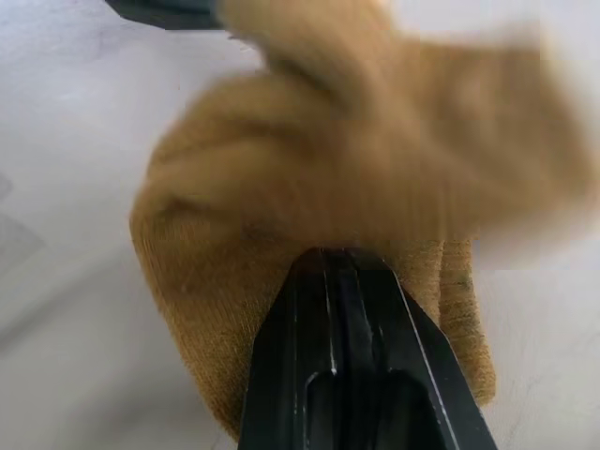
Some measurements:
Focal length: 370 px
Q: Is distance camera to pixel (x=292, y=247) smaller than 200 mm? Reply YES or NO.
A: YES
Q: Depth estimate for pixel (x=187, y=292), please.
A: 83 mm
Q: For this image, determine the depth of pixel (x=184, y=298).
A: 83 mm
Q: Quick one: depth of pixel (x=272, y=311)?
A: 67 mm
